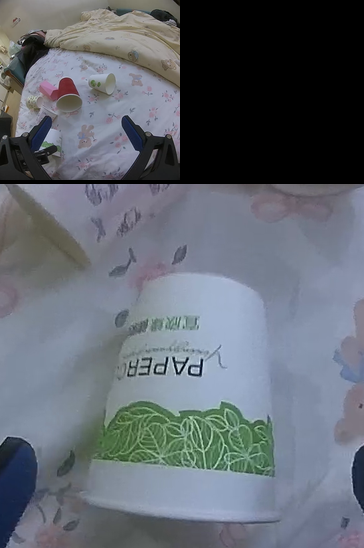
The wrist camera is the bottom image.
Input: How broad is the upside-down green-leaf paper cup near (191, 410)? Report lengths in centimetres.
Output: ~5.4cm.
